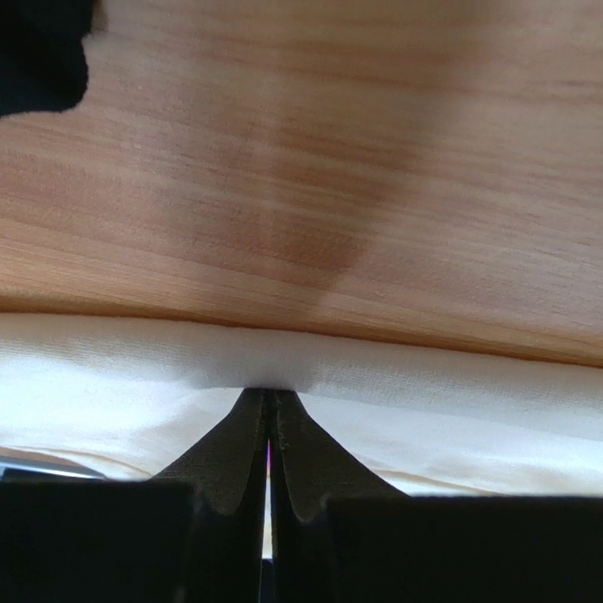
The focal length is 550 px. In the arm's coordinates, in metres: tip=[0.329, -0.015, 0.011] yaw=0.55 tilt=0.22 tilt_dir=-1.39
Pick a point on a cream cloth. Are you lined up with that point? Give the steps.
Cream cloth: pixel (102, 392)
Spot straight below the gripper: (269, 370)
Error right in the picture ≈ -0.045 m
Error up in the picture ≈ -0.001 m
Picture right, in the arm's axes = (cos(yaw), sin(yaw)) = (cos(0.55), sin(0.55)) = (0.853, 0.523)
Picture up, in the arm's axes = (-sin(yaw), cos(yaw)) = (-0.523, 0.853)
Move = error right × picture right + error up × picture up = -0.045 × (0.853, 0.523) + (-0.001) × (-0.523, 0.853) = (-0.038, -0.024) m
Goal = tip + move = (0.329, -0.015) + (-0.038, -0.024) = (0.291, -0.039) m
Length of the move = √((-0.038)² + (-0.024)²) = 0.045 m
Lined up (within 0.02 m)? 0.045 ≥ 0.02, so no
